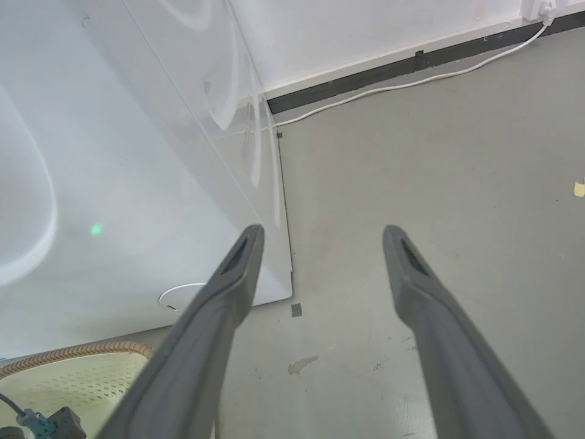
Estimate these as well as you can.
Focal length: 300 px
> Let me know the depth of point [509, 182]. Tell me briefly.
Roughly 49.2 centimeters from the viewpoint.
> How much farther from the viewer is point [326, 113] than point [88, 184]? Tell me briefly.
Point [326, 113] is 50.4 centimeters farther back.
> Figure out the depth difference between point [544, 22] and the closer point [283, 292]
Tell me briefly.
Around 18.9 centimeters deeper.
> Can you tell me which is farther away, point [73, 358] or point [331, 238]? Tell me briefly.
Looks like point [331, 238].
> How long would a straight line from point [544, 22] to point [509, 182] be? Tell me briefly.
Around 46.7 centimeters, point to point.
